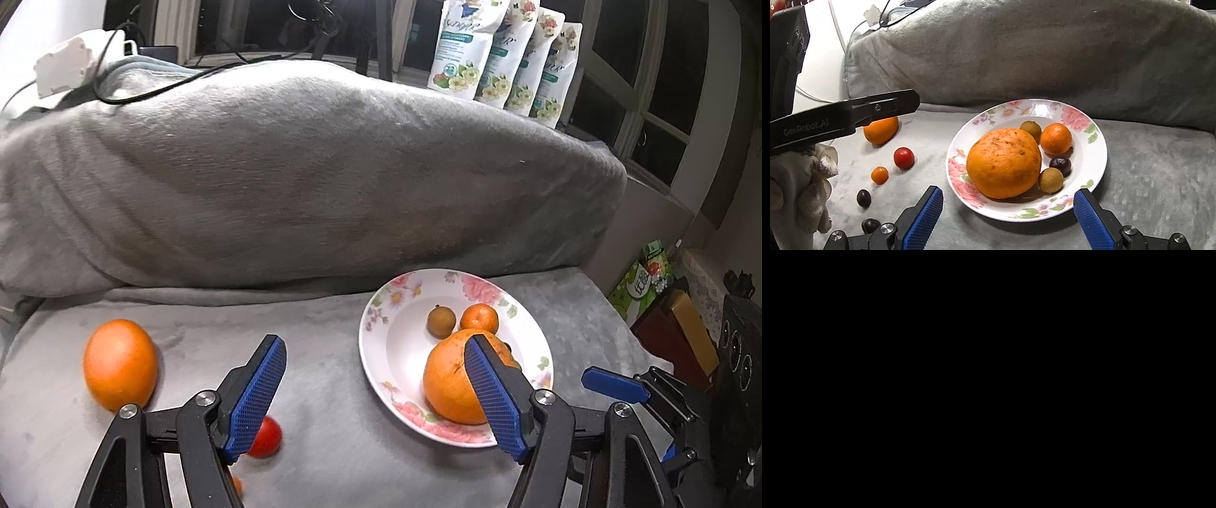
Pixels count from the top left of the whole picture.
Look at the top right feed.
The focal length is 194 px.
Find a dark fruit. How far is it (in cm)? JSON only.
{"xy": [1060, 164], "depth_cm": 19.4}
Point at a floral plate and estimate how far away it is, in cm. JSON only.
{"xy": [1095, 141], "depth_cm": 20.0}
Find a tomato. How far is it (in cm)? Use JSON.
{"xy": [904, 158], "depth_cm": 24.3}
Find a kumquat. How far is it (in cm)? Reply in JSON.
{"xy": [880, 175], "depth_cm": 23.3}
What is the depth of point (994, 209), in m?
0.164
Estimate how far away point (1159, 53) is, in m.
0.171
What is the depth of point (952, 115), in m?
0.335
